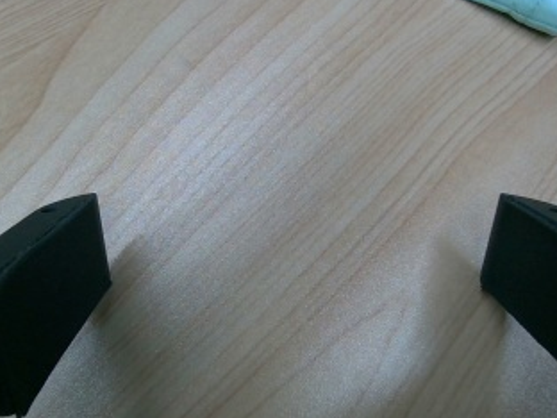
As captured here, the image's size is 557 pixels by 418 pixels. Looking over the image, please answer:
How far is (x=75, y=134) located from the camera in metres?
0.110

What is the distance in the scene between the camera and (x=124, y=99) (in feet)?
0.381

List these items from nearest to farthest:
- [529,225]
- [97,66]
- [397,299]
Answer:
[529,225]
[397,299]
[97,66]

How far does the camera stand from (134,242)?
98mm

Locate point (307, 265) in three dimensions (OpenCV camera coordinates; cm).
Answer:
(0.7, 1.4, 9.8)

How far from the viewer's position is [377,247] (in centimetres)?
10.0

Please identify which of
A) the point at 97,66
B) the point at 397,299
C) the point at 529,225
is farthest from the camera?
the point at 97,66

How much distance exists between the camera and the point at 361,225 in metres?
0.102

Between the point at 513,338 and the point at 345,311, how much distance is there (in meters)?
0.039

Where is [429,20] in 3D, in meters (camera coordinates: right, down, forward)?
(0.051, -0.064, 0.133)

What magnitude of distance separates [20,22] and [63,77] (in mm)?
31

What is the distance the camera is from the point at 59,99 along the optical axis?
115 millimetres

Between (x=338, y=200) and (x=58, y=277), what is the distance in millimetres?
69

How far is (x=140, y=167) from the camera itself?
0.350 feet

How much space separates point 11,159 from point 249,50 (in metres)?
0.078

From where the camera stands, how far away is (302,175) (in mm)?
108

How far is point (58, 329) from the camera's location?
0.066 m

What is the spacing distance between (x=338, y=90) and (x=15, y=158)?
9.7 cm

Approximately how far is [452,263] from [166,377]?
74mm

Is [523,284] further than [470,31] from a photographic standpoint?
No

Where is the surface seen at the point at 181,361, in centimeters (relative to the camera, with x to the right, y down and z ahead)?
(-2.2, 3.5, 8.7)

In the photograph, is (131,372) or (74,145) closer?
(131,372)

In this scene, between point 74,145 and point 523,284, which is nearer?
point 523,284
